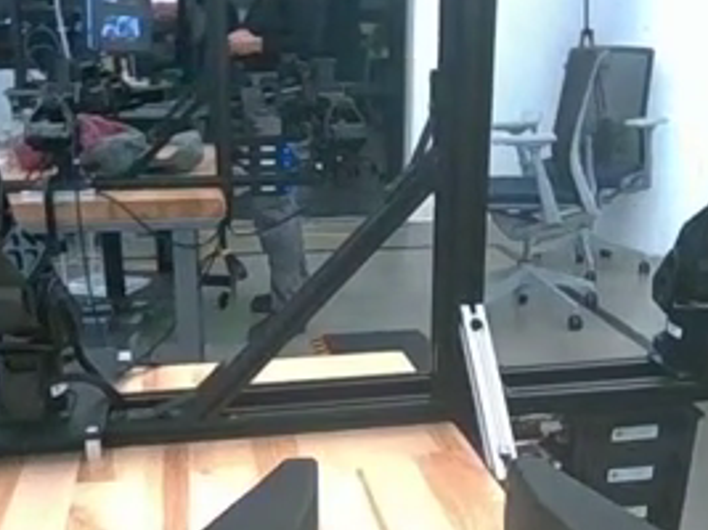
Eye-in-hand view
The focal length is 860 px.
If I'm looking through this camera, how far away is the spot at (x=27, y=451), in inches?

Roughly 27.0 inches from the viewpoint.

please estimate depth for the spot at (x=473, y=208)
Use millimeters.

It's roughly 716 millimeters from the lens.

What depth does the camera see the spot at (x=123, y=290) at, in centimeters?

It's roughly 334.6 centimeters from the lens.

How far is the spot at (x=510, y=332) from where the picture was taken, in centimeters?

The depth is 342.4 centimeters.

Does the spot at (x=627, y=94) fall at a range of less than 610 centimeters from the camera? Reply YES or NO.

YES

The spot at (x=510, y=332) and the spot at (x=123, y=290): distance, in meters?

It comes to 1.534 meters.

